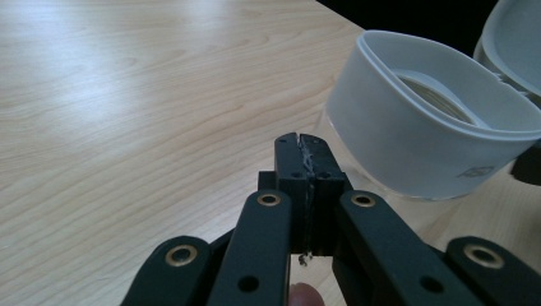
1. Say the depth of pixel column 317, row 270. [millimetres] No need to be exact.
153 millimeters
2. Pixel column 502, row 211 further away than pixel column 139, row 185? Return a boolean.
true
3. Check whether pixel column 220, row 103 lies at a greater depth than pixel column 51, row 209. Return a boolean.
true
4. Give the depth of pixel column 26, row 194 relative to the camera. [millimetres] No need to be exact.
141 millimeters
